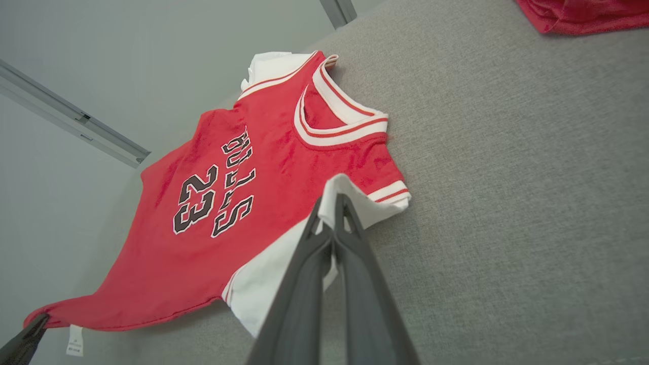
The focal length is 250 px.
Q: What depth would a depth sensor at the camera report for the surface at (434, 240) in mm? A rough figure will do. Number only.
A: 168
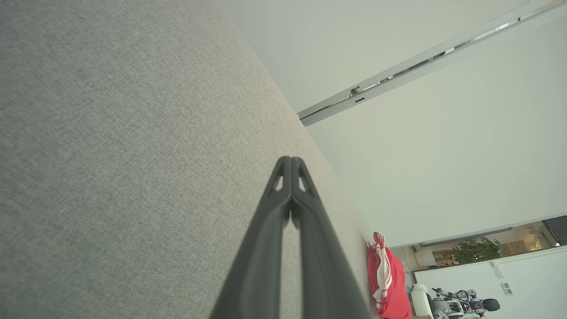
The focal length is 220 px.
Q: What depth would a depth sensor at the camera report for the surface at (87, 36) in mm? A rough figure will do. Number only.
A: 161
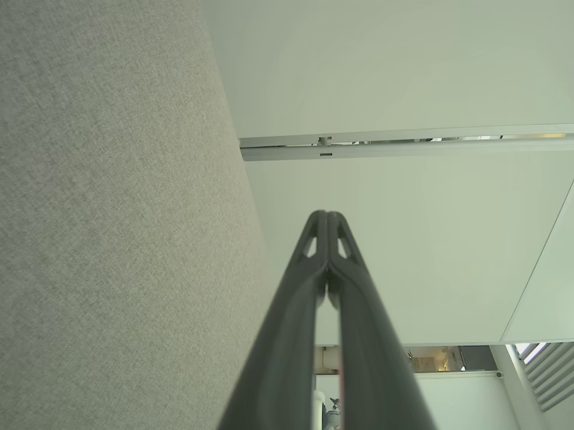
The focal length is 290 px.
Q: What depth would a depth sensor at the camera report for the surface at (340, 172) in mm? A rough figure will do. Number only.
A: 852
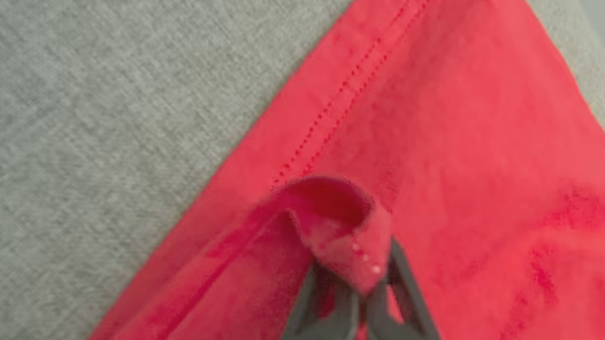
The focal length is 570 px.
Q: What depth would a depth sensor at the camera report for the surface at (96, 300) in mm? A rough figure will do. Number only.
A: 102
